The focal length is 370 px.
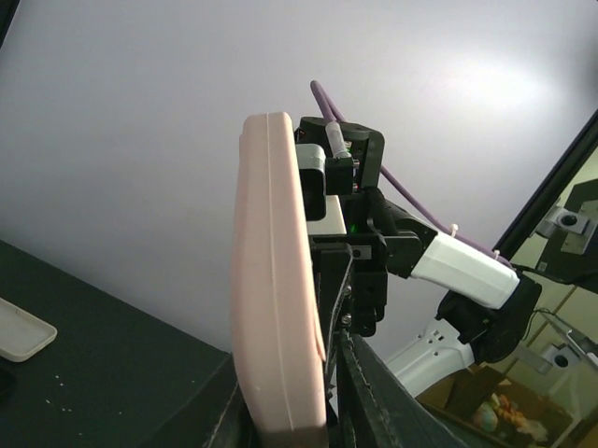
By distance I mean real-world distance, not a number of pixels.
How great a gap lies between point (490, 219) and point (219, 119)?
56.9cm

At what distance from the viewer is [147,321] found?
0.677 metres

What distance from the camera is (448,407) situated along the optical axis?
279.9cm

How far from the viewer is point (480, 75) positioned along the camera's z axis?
0.671 metres

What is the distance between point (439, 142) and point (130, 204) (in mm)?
608

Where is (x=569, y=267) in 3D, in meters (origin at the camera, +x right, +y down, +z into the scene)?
(0.522, 0.079, 0.703)

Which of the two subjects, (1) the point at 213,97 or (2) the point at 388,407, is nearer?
(2) the point at 388,407

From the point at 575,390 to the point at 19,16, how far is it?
374.9 cm

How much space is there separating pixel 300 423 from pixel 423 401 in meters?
3.173

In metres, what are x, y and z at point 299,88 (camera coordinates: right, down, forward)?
(-0.001, -0.252, 0.667)

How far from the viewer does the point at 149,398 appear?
53.0 cm

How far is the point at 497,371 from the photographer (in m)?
2.737

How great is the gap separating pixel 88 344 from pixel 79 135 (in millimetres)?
381

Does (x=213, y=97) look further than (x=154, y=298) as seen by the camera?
No

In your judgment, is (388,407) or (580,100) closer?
(388,407)

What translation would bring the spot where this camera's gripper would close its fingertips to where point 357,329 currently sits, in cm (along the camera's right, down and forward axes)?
(3.8, 3.7, 15.4)

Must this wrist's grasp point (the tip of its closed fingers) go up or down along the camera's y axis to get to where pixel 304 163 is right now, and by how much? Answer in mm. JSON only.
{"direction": "up", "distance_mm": 67}

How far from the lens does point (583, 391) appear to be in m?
2.791

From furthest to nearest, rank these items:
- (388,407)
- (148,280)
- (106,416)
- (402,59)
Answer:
(148,280), (402,59), (106,416), (388,407)

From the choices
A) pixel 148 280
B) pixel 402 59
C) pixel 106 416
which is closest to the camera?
pixel 106 416

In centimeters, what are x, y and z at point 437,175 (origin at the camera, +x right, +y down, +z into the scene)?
(26.9, -9.9, 71.4)

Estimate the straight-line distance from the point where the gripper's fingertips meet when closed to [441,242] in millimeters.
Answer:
294

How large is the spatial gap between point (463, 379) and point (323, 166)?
3058mm

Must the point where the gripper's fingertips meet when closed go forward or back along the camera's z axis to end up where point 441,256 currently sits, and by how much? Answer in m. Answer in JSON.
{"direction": "forward", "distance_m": 0.268}

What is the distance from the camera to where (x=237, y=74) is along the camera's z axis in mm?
659

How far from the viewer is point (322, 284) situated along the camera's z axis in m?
0.207

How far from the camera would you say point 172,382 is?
0.582 metres
